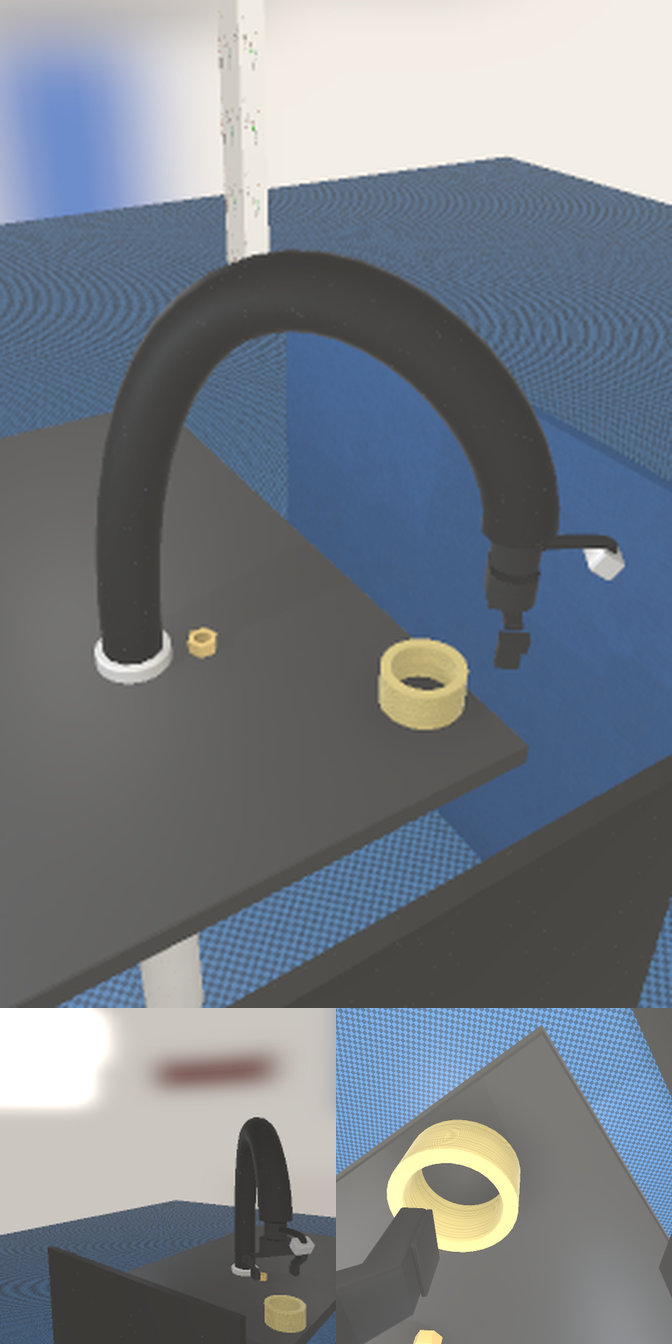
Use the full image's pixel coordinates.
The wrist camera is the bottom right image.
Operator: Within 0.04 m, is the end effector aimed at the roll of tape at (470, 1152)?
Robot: No.
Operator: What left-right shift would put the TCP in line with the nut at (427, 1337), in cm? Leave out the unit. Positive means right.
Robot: -13.6
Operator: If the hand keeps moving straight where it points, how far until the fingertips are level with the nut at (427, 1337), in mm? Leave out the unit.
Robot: 147
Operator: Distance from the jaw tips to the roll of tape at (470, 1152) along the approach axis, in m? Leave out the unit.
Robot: 0.104
